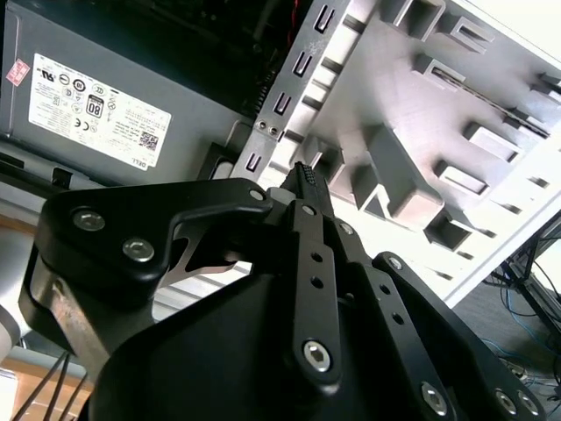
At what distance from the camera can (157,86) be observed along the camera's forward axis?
192mm

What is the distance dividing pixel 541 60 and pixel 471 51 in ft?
0.216

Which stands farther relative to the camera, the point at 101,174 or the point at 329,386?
the point at 101,174

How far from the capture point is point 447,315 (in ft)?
0.330

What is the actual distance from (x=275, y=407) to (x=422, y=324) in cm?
6.0

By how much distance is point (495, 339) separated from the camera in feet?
5.730

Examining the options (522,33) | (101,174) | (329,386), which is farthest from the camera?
(522,33)

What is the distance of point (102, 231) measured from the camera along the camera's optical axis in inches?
3.02

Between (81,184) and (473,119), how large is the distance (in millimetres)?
351

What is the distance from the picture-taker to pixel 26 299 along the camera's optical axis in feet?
0.288

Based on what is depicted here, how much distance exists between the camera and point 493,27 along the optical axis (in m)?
0.301

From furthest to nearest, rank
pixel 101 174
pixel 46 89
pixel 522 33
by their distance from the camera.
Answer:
pixel 522 33 → pixel 101 174 → pixel 46 89

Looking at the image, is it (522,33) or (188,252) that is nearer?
(188,252)

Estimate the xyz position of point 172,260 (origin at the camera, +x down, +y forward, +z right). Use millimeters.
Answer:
(15, 98, -30)

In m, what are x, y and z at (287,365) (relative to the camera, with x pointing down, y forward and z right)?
(0.029, 0.063, 0.001)

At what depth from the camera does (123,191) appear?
9.0cm

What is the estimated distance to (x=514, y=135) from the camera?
35.0cm

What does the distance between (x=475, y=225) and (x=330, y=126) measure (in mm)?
222

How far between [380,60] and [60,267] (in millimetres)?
321

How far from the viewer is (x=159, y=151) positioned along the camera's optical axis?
0.212 m

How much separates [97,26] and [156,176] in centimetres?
9.4

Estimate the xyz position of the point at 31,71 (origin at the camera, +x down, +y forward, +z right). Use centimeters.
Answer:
(-7.5, 19.0, -13.7)
